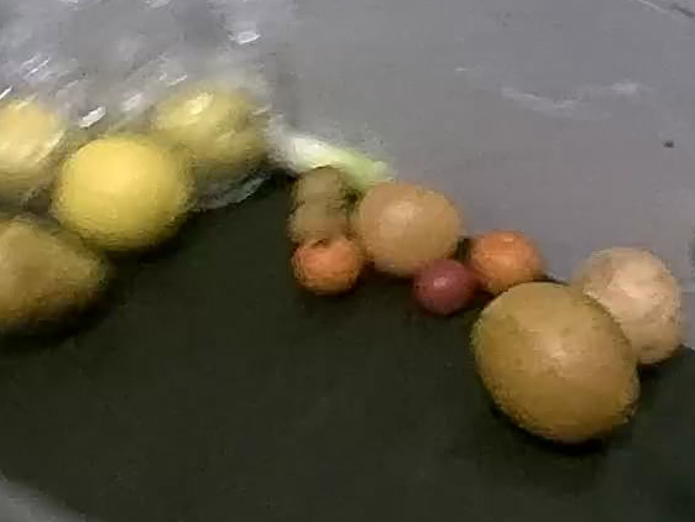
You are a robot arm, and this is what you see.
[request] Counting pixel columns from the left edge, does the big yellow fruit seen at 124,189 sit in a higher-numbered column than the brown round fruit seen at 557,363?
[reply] no
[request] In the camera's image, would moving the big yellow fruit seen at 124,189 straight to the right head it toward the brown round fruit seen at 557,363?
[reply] yes
